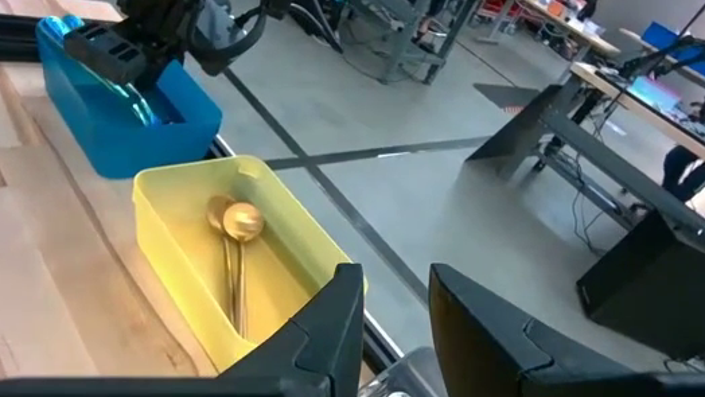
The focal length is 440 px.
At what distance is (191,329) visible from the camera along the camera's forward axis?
0.344 m

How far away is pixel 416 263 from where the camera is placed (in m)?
1.885

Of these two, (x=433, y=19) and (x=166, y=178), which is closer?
(x=166, y=178)

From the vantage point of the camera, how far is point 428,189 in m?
2.416

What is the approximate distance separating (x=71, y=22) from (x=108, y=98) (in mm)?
84

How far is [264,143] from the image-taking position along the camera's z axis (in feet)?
6.941

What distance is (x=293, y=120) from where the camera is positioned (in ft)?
7.859

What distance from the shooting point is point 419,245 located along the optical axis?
199.7 cm

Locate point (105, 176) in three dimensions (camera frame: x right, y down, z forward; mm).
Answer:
(-239, -21, 427)

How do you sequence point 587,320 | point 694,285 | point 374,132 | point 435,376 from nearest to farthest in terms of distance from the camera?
point 435,376
point 694,285
point 587,320
point 374,132

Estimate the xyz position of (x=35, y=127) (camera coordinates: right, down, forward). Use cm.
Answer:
(-31.6, -7.1, 44.2)

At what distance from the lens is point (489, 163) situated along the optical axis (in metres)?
2.991

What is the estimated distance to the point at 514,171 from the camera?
9.747 feet

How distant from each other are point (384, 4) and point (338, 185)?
1817mm

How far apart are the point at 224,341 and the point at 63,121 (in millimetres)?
323

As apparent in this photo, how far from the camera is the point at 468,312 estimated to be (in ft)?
0.260

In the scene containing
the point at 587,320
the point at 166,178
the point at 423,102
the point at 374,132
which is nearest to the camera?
the point at 166,178

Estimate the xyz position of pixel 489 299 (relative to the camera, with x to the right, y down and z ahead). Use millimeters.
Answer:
(27, 20, 84)

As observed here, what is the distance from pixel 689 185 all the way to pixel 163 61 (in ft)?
9.676

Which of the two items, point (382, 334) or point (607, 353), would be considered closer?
point (382, 334)

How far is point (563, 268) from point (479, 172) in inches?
31.46

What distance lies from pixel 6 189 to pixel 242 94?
2.102 m

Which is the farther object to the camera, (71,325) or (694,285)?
(694,285)
